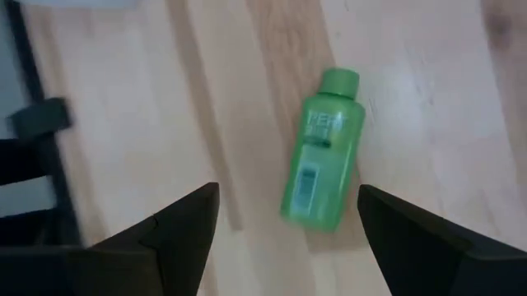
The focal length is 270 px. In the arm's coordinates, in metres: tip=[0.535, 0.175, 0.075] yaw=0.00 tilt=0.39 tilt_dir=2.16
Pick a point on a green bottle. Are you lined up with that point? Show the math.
Green bottle: at (320, 151)
Going straight down, the gripper lands at: (301, 177)
Offset right in the picture ≈ 0.011 m
Offset up in the picture ≈ 0.016 m
Picture right, in the arm's axes = (cos(yaw), sin(yaw)) = (cos(0.00), sin(0.00)) = (1.000, 0.000)
Picture up, in the arm's axes = (-sin(yaw), cos(yaw)) = (0.000, 1.000)
Move = offset right × picture right + offset up × picture up = 0.011 × (1.000, 0.000) + 0.016 × (0.000, 1.000) = (0.011, 0.016) m
New position = tip + move = (0.535, 0.175) + (0.011, 0.016) = (0.546, 0.191) m
Length of the move = √(0.011² + 0.016²) = 0.019 m
Lined up (within 0.02 m)? 0.019 < 0.02, so yes
